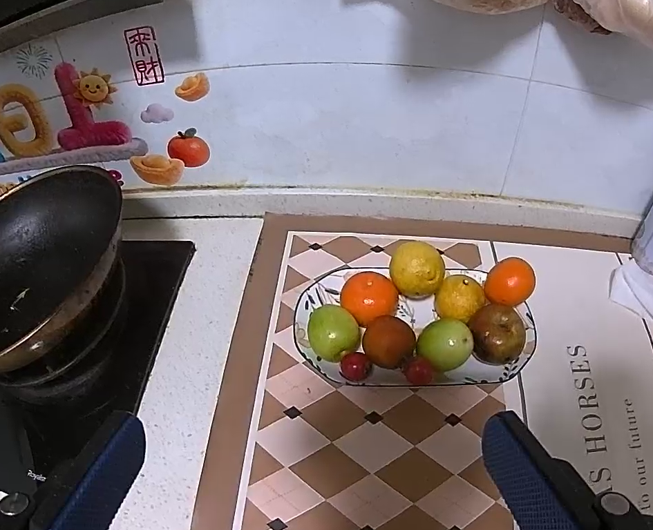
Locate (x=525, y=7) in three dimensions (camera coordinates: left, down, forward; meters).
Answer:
(-0.204, -0.267, 0.340)

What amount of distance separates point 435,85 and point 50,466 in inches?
24.75

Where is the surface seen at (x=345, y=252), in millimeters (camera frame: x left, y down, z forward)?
(-26, -17, 571)

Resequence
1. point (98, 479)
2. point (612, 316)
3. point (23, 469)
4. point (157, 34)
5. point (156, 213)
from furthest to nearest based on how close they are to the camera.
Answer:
point (156, 213), point (612, 316), point (157, 34), point (23, 469), point (98, 479)

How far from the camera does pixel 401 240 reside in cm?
58.5

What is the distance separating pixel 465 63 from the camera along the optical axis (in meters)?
0.438

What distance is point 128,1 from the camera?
316mm

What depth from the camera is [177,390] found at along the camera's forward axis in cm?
43.5

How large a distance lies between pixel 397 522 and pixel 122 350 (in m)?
0.368

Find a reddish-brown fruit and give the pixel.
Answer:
(388, 340)

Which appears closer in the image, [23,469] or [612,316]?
[23,469]

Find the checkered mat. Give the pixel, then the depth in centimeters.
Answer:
(378, 519), 33.9 centimeters

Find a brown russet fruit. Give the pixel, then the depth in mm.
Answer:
[497, 332], 402 mm

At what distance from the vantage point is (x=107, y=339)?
47.3 cm

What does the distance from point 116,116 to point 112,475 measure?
1.842 ft

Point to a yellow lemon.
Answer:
(417, 268)

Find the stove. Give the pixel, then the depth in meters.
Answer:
(153, 299), 0.521 meters

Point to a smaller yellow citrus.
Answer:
[458, 296]

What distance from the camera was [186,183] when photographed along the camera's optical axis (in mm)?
603

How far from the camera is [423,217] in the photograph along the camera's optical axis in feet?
1.987

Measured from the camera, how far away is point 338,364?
1.440ft

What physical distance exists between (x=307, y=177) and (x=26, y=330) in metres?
0.429

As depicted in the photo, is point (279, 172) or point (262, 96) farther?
point (279, 172)
